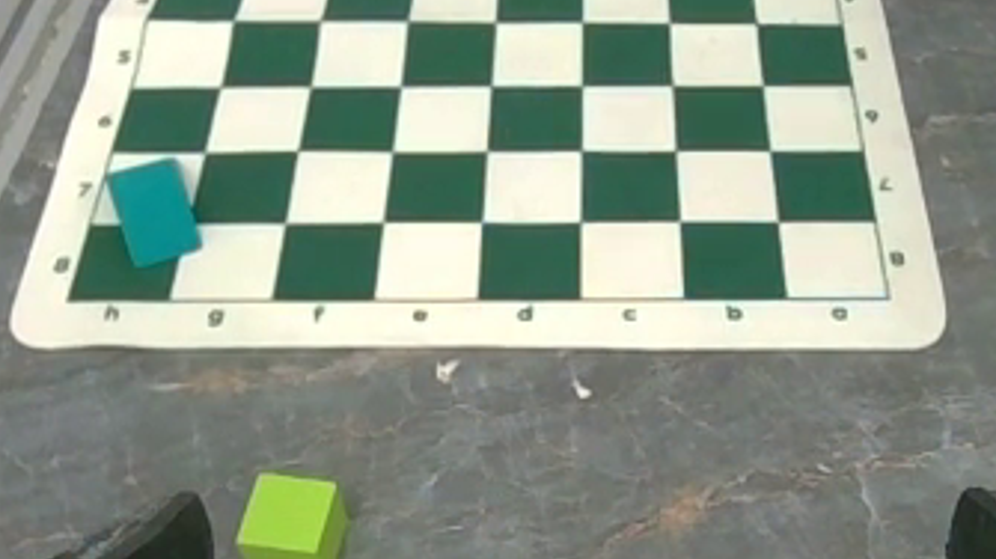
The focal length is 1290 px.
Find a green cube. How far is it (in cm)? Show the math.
Position in the image: (295, 524)
Edges: (242, 520), (347, 539)
Size in the image = √((347 - 242)² + (539 - 520)²) = 107 px
Actual size ≈ 3.2 cm
Depth = focal length × actual size / size in the image = 1290 × 3.2 / 107 = 38.6 cm
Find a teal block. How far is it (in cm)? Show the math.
Position in the image: (156, 212)
Edges: (140, 168), (171, 261)
Size in the image = √((171 - 140)² + (261 - 168)²) = 98 px
Actual size ≈ 3.5 cm
Depth = focal length × actual size / size in the image = 1290 × 3.5 / 98 = 46.1 cm
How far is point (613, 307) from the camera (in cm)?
46.3
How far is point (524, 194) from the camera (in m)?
0.493
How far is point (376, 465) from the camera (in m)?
0.425
